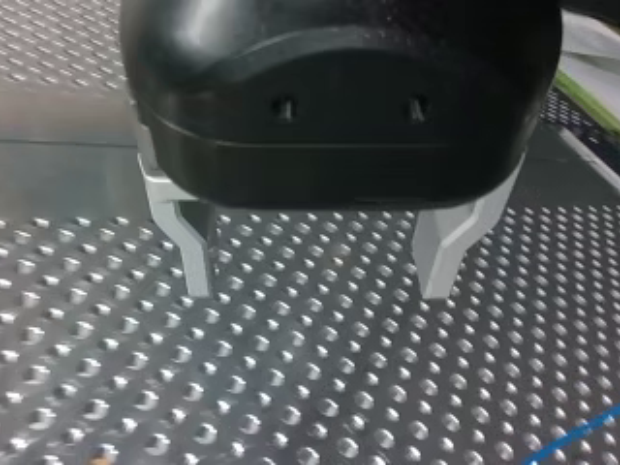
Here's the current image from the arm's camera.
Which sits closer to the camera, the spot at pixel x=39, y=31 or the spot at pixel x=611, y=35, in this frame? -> the spot at pixel x=39, y=31
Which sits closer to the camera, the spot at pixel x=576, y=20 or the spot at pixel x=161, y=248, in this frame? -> the spot at pixel x=161, y=248
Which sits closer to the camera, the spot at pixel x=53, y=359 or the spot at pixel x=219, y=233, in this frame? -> the spot at pixel x=53, y=359
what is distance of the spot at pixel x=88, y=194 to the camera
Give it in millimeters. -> 318 mm
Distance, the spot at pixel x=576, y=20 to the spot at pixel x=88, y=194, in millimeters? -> 1066 mm
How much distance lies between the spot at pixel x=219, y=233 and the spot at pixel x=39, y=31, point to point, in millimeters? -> 232 mm
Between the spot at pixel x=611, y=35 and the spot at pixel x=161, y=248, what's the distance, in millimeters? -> 1058 mm
